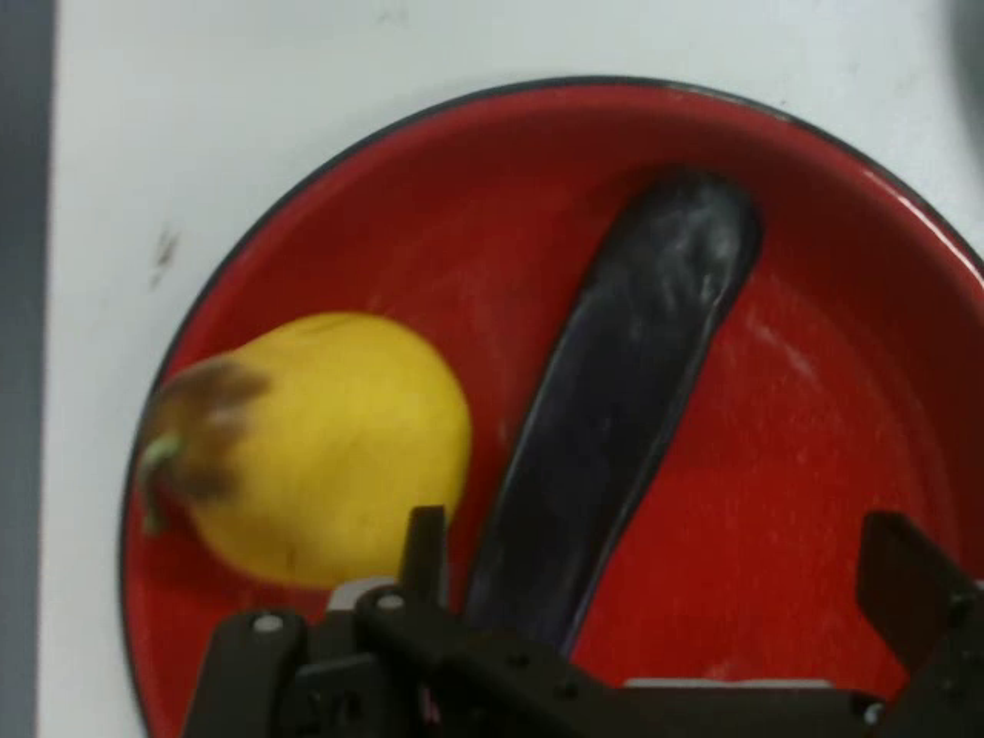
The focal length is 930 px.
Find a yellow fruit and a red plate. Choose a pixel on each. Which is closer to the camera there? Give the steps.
Yellow fruit: pixel (299, 445), depth: about 21.6 cm
Red plate: pixel (458, 223), depth: about 27.7 cm
Comparison: 21.6 < 27.7
Answer: yellow fruit
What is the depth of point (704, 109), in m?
0.246
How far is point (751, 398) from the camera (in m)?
0.263
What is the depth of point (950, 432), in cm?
24.8
